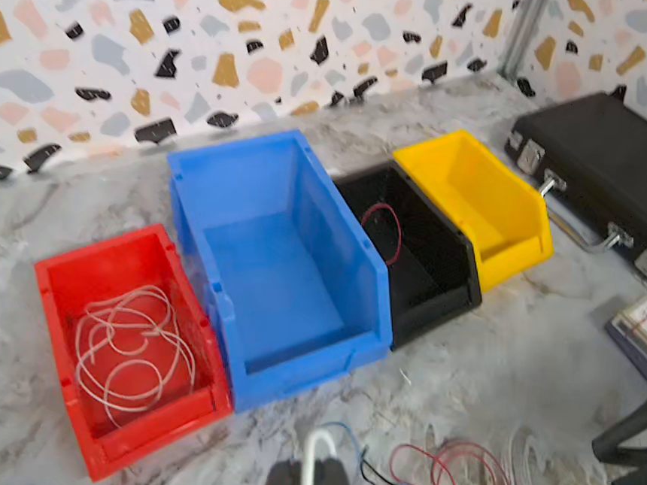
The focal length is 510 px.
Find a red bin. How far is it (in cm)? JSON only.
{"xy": [53, 325], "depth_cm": 42.2}
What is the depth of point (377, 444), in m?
0.458
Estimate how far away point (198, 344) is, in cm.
46.3
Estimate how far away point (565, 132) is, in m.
0.710
